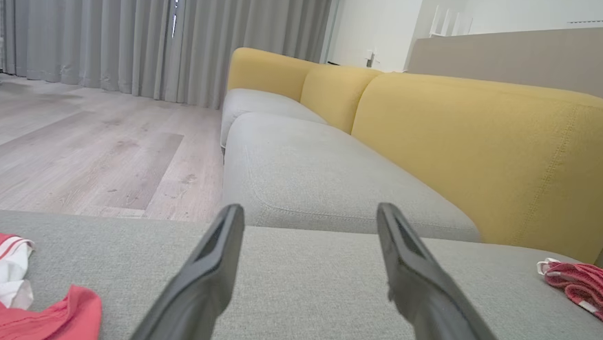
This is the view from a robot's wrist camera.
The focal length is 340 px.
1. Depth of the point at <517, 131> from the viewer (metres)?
0.785
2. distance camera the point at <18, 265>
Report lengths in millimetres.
274
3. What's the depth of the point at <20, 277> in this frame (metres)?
0.261
